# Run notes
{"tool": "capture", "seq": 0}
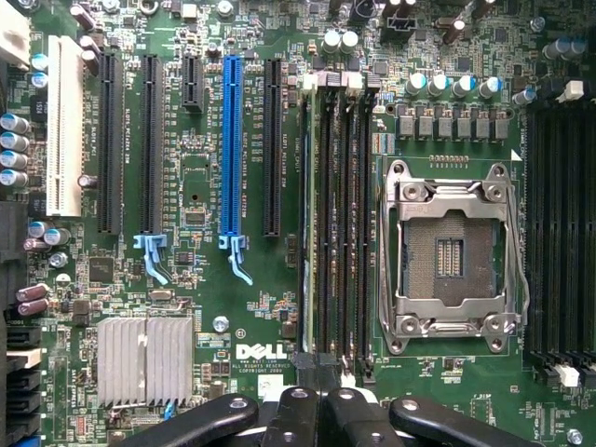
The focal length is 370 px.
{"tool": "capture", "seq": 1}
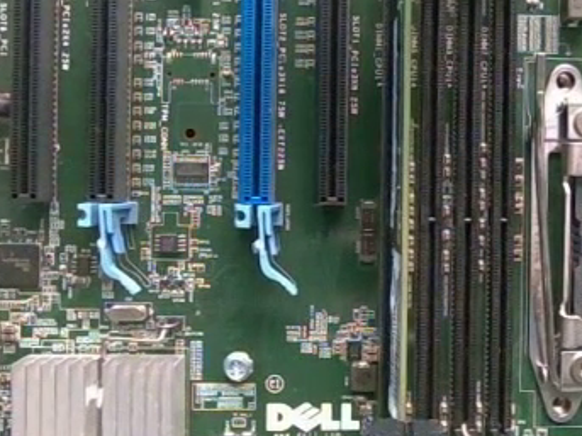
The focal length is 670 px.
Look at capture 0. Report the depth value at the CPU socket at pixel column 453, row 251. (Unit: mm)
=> ~199 millimeters
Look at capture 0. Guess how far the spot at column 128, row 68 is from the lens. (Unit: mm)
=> ~191 millimeters
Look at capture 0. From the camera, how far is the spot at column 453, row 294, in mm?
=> ~198 millimeters
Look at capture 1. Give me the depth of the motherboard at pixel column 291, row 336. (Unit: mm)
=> ~196 millimeters
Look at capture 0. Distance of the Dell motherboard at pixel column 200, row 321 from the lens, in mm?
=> ~193 millimeters
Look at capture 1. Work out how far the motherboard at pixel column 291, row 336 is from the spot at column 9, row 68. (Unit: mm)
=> ~111 millimeters
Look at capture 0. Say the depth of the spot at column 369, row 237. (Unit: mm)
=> ~196 millimeters
